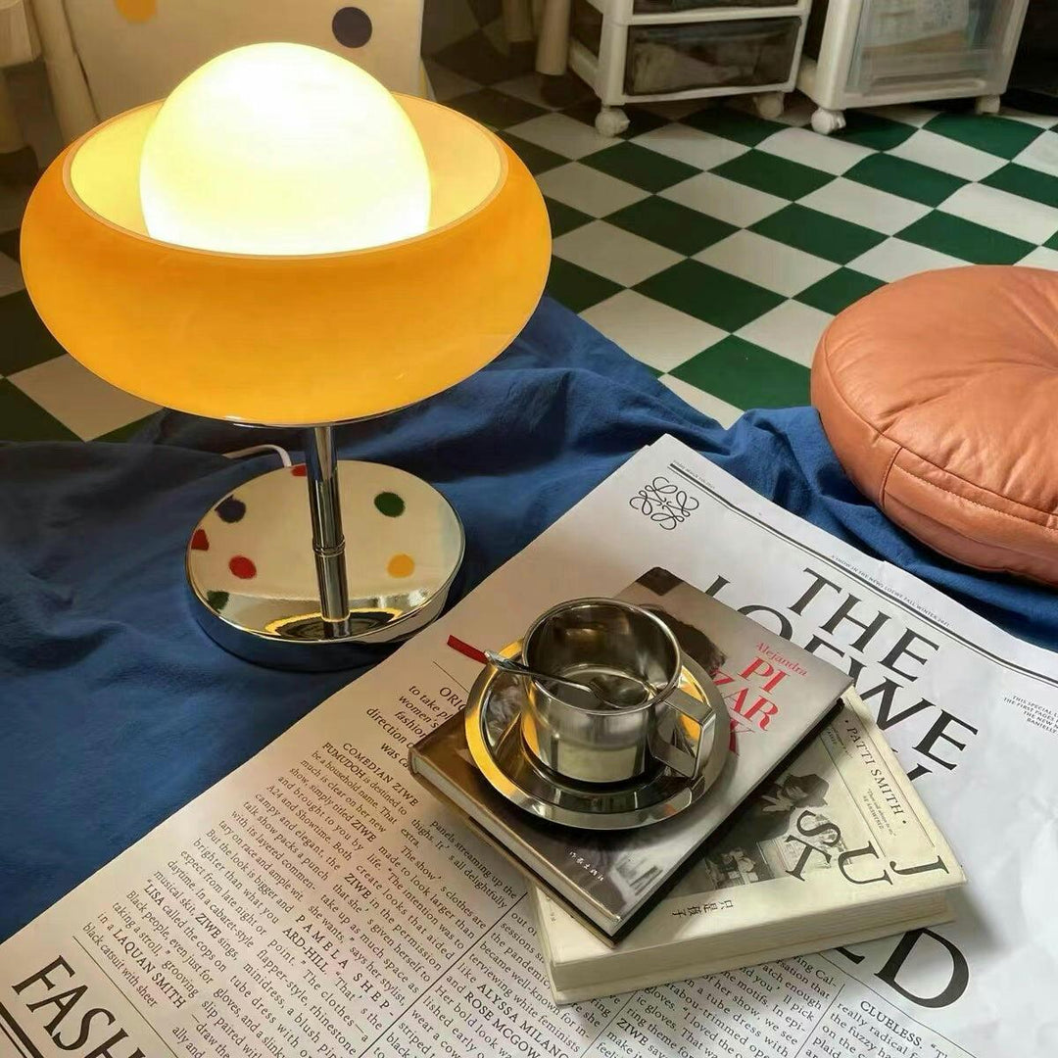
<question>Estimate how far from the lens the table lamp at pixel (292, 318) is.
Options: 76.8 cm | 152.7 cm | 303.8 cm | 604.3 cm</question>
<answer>76.8 cm</answer>
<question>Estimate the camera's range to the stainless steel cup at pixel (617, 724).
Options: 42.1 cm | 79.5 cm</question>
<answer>79.5 cm</answer>
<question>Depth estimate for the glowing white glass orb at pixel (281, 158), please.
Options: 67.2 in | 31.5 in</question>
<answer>31.5 in</answer>
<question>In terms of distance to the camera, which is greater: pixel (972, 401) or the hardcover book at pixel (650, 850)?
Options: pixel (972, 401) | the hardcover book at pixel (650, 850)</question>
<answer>pixel (972, 401)</answer>
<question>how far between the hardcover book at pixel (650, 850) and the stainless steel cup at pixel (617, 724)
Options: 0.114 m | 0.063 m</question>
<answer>0.063 m</answer>
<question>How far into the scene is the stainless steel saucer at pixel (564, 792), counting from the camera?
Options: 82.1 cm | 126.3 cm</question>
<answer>82.1 cm</answer>
